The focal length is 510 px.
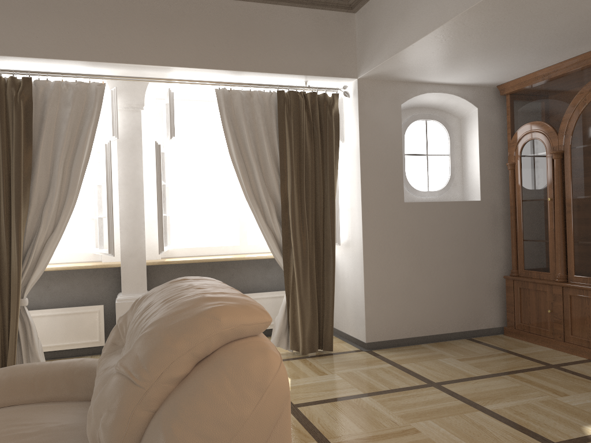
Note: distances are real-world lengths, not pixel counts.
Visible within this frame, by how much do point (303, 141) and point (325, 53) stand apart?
747 mm

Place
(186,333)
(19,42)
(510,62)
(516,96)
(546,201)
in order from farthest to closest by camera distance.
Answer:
1. (516,96)
2. (546,201)
3. (510,62)
4. (19,42)
5. (186,333)

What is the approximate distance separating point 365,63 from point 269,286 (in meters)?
2.25

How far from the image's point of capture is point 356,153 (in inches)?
173

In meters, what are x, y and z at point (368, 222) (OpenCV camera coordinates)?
(0.62, 0.01, 4.35)

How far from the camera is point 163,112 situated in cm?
475

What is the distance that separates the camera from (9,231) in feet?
11.8

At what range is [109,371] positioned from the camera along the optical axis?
1.68 meters

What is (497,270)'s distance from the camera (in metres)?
4.77

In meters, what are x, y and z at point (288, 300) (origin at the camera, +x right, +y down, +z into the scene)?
(-0.06, 0.66, 4.26)

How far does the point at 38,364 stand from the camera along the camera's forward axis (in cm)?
207

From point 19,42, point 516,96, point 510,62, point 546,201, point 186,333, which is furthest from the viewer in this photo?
point 516,96

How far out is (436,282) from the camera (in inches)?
180

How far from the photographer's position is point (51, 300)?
438 centimetres

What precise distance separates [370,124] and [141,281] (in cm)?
234

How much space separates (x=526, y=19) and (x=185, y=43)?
237 cm

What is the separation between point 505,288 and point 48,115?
409 centimetres

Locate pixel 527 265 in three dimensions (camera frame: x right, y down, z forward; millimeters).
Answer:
(2043, 389, 4513)

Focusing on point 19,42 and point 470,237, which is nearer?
point 19,42

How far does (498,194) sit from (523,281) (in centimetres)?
84

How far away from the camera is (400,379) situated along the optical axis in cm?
352

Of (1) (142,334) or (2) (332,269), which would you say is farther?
(2) (332,269)

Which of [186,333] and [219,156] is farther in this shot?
[219,156]
